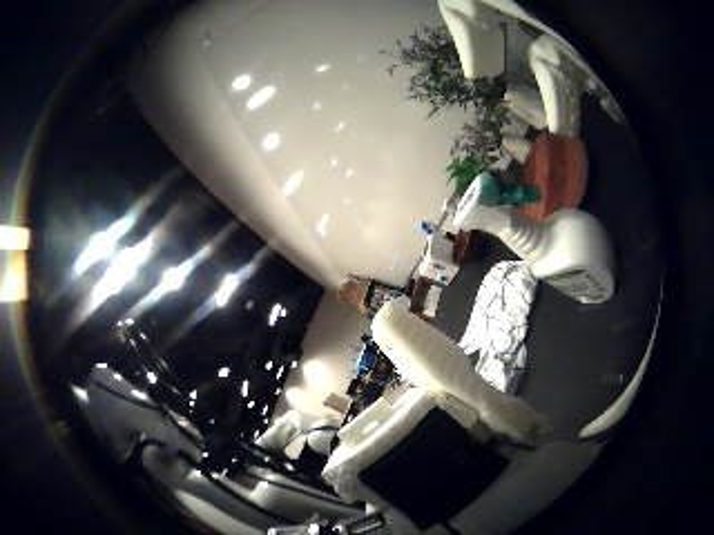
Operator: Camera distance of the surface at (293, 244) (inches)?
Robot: 129.0 in.
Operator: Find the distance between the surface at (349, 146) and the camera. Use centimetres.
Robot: 81.1 cm.
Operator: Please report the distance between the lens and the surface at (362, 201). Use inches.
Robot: 47.6 in.
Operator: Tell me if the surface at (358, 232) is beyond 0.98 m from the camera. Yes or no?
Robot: Yes.
